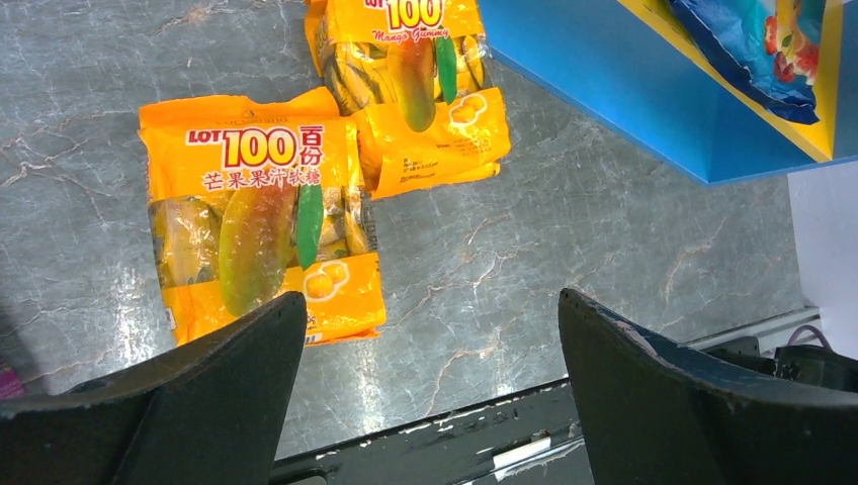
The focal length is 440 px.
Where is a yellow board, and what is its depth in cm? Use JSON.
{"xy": [811, 136], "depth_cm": 44.3}
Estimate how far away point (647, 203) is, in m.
0.534
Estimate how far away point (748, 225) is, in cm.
63.7
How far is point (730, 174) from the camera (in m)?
0.555
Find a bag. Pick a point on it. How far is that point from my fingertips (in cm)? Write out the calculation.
Where the fingertips would meet: at (430, 298), depth ≈ 14.9 cm
Bag: at (257, 209), depth ≈ 25.9 cm
Forward = object depth − fingertip depth = 25.9 − 14.9 = 11.0 cm
Right of the fingertips ≈ -10.4 cm
Down from the fingertips ≈ -3.9 cm
Total distance = √(forward² + right² + down²) = √(11.0² + (-10.4)² + (-3.9)²) = 15.6 cm
